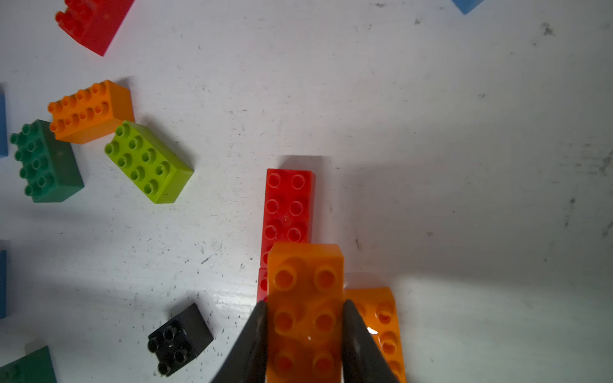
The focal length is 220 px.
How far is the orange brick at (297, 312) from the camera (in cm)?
9.0
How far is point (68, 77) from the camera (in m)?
0.212
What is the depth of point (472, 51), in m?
0.143
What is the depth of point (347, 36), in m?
0.160
